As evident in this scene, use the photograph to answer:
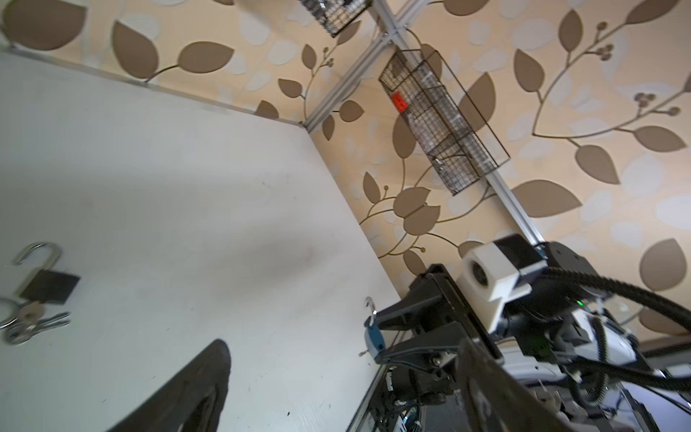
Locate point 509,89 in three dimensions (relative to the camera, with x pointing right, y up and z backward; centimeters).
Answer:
(43.5, 31.2, -63.8)

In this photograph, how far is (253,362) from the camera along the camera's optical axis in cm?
36.7

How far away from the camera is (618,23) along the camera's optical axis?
532mm

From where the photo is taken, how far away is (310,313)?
0.491 meters

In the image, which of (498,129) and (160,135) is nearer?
(160,135)

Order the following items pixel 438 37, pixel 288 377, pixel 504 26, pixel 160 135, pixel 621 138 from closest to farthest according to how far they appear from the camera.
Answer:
pixel 288 377 < pixel 160 135 < pixel 621 138 < pixel 504 26 < pixel 438 37

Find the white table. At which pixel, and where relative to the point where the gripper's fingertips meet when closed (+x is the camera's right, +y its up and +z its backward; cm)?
(187,168), offset (-29.3, 13.3, -35.4)

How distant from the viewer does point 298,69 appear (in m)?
0.691

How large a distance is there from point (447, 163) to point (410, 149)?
0.583 ft

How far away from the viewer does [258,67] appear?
2.011 feet

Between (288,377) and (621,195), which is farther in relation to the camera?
(621,195)

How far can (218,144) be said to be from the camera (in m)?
0.534

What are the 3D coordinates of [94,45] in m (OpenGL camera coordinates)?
(-0.421, 0.267, -0.404)

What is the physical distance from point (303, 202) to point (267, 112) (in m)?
0.323

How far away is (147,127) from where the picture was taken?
1.410 ft

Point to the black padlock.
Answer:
[50,286]

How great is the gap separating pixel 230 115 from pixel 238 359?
0.525 metres

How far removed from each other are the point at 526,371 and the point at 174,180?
2.310 feet

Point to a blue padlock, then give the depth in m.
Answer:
[373, 334], 0.212 m

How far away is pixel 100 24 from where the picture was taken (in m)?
0.387
